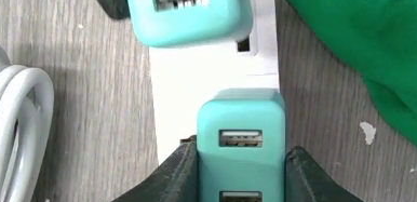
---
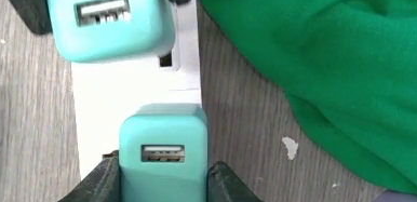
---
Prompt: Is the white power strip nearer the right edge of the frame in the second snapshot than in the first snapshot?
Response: No.

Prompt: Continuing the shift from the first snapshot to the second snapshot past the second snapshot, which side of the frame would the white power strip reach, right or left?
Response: Left.

